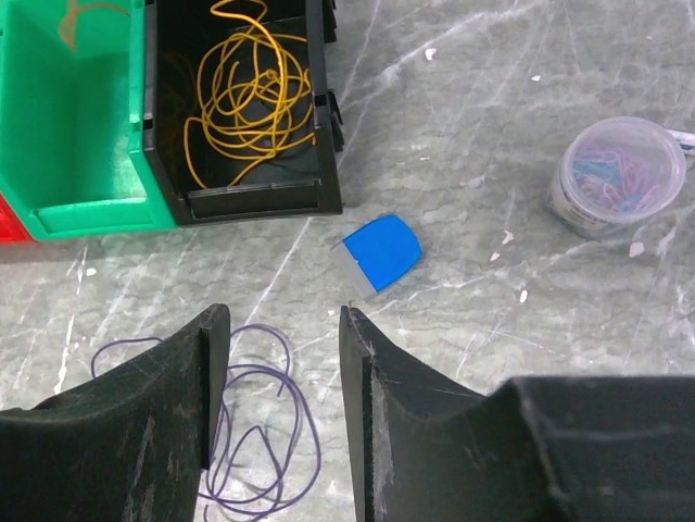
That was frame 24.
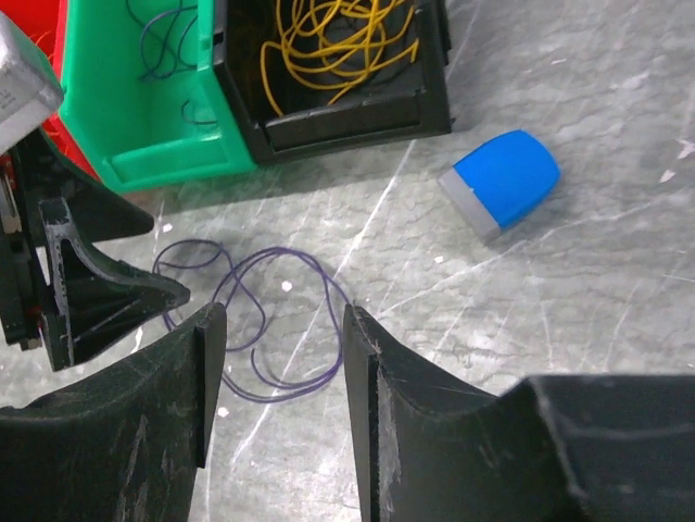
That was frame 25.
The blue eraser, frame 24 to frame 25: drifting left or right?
right

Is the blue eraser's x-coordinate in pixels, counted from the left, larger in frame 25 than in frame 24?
yes

